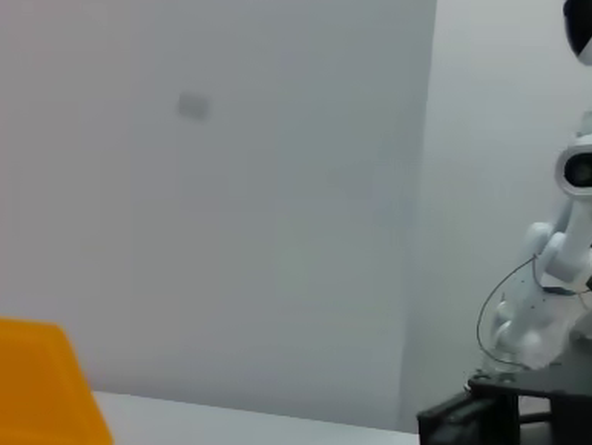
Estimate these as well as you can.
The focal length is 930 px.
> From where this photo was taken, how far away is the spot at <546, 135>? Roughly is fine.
It's roughly 2.51 meters from the lens.
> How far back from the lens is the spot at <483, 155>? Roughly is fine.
2.53 meters from the camera.
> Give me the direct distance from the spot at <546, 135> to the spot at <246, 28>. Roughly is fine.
About 1.83 meters apart.
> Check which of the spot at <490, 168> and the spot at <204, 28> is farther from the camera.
I'd go with the spot at <490, 168>.
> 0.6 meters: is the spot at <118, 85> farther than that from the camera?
yes
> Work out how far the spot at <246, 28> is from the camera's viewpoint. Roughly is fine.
About 0.82 meters from the camera.
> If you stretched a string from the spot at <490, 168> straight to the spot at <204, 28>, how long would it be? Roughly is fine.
The distance is about 1.81 meters.
